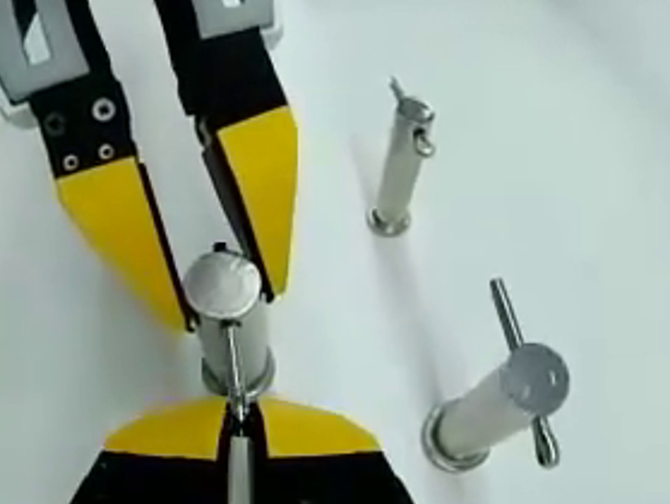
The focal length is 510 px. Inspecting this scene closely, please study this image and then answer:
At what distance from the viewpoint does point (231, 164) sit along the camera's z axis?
12.0cm

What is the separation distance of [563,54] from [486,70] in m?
0.08

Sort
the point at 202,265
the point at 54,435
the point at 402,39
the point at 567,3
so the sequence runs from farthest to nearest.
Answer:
the point at 567,3 → the point at 402,39 → the point at 54,435 → the point at 202,265

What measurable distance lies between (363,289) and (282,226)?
8.1cm

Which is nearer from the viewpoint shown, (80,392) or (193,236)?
(80,392)

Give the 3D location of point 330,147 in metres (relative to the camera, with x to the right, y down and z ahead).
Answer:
(-0.002, -0.050, 0.243)

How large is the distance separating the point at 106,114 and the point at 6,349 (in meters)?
0.12

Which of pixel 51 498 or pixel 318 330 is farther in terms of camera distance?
pixel 318 330

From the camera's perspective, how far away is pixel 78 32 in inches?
4.04

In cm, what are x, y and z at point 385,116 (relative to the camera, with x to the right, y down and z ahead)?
(2.8, -6.9, 25.8)

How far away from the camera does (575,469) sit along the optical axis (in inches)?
6.59

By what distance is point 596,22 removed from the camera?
345mm

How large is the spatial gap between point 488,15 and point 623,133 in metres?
0.13

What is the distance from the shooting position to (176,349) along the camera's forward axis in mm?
180

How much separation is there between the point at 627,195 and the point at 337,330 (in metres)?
0.18

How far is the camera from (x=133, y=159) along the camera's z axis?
11.0cm

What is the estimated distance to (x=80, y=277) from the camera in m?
0.19

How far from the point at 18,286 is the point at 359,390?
0.14m

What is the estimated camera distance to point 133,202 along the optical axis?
4.38 inches

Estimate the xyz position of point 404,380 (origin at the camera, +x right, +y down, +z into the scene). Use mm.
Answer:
(27, 47, 183)

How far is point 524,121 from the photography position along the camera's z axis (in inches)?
10.52

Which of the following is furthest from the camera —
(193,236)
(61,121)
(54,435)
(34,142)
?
(34,142)

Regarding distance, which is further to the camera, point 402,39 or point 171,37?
point 402,39
